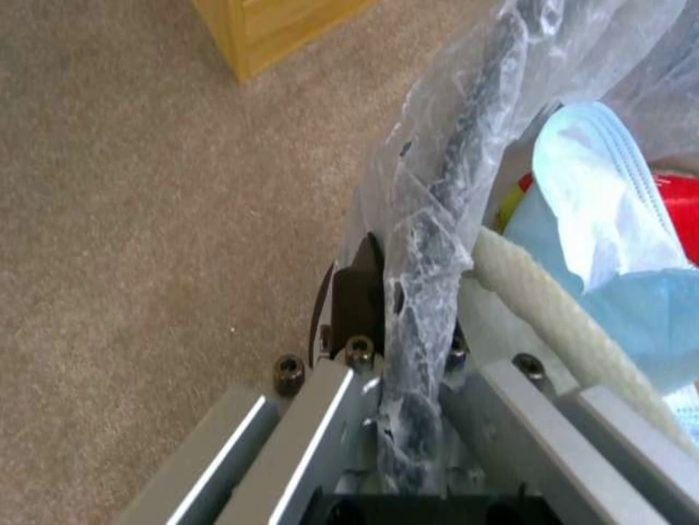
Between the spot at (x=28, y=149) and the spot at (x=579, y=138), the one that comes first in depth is the spot at (x=579, y=138).
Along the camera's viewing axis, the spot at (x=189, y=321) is 15 inches out.
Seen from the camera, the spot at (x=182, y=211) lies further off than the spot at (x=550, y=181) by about 11 inches.
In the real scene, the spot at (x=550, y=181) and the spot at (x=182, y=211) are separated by 15 inches, point to point.
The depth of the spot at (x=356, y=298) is 4 inches.
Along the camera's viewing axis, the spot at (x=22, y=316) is 14 inches out.
